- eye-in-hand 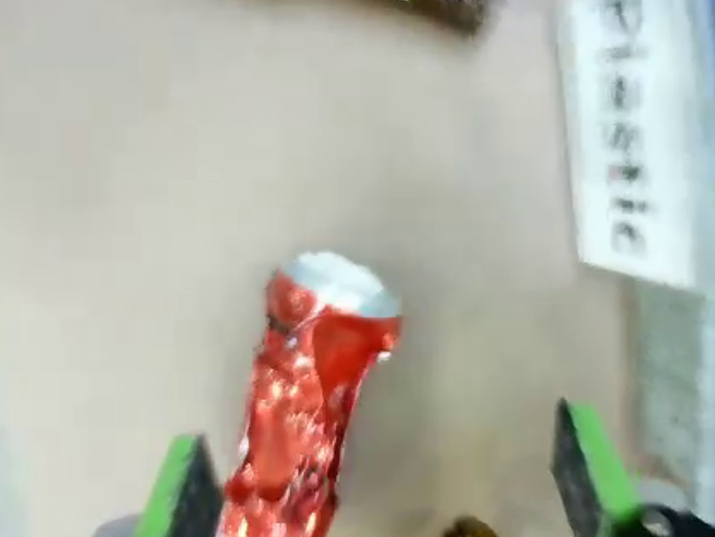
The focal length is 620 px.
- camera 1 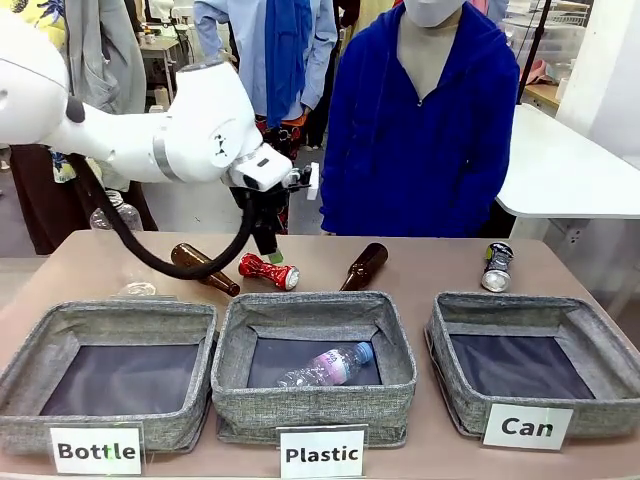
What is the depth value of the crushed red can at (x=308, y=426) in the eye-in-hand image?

about 9.2 inches

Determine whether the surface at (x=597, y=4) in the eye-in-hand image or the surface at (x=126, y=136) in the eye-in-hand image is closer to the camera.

the surface at (x=597, y=4) in the eye-in-hand image

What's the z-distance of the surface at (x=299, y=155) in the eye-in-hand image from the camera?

about 10.4 inches

